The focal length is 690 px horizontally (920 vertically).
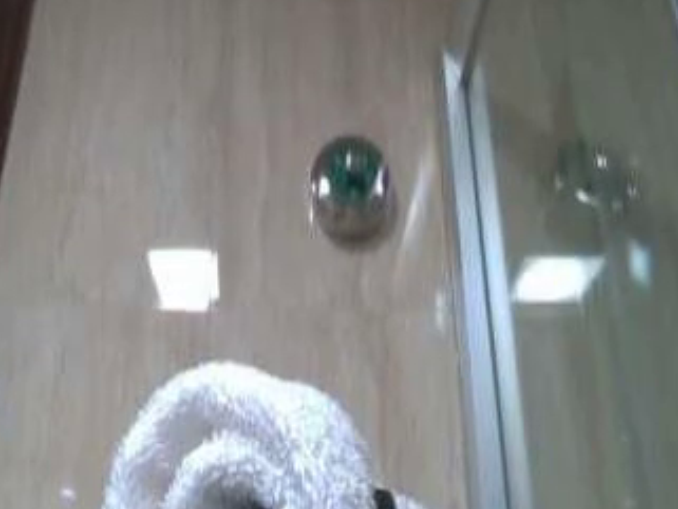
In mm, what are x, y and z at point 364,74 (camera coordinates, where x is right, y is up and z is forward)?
(28, 158, 819)

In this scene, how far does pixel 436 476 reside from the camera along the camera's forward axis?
25.58 inches

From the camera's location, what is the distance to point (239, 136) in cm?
77.6

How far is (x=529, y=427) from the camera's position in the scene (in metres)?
0.637

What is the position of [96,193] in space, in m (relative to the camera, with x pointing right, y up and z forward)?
(-0.266, 0.050, 0.736)

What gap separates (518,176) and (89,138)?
1.519ft

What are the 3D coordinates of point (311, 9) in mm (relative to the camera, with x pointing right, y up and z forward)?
(-35, 226, 853)

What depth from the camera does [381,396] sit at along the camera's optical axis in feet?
2.210

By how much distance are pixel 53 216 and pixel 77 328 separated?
0.106 meters

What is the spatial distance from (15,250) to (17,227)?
0.021 m

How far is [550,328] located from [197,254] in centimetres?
35.3

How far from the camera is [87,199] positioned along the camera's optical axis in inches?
28.89

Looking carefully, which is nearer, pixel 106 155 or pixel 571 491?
pixel 571 491

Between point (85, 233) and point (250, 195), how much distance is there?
0.178m

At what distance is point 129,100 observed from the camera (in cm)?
78.5

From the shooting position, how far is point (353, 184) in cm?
73.6

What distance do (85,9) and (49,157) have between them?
16.8cm

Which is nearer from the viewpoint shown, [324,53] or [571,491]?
[571,491]

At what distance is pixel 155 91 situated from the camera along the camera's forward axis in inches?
31.12

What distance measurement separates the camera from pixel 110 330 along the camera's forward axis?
2.232 ft
